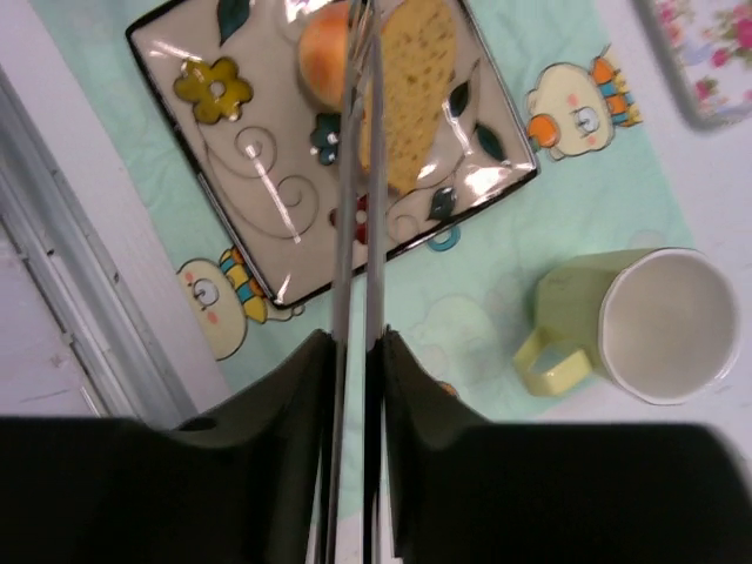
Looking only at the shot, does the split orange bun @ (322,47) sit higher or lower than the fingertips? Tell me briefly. The split orange bun @ (322,47) is higher in the shot.
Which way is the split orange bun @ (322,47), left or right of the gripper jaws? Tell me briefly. Relative to the gripper, the split orange bun @ (322,47) is on the left.
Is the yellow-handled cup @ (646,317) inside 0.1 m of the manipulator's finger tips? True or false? false
